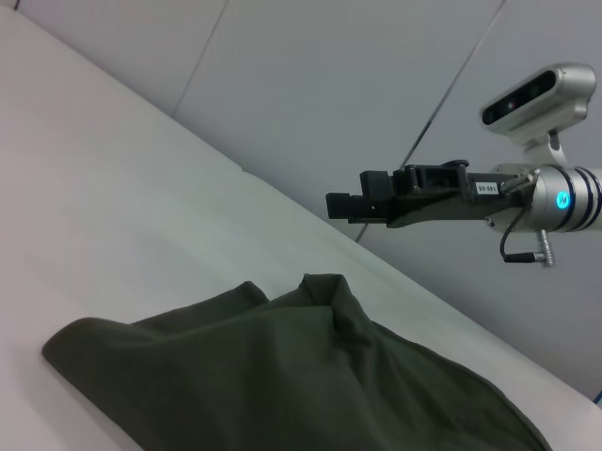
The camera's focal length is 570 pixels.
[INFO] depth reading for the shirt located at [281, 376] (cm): 27
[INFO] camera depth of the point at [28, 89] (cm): 68
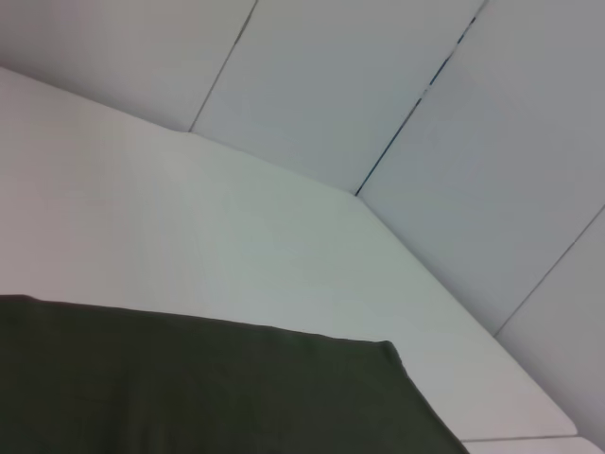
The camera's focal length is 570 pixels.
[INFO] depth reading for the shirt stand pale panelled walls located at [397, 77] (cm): 104
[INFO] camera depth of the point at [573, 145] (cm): 88
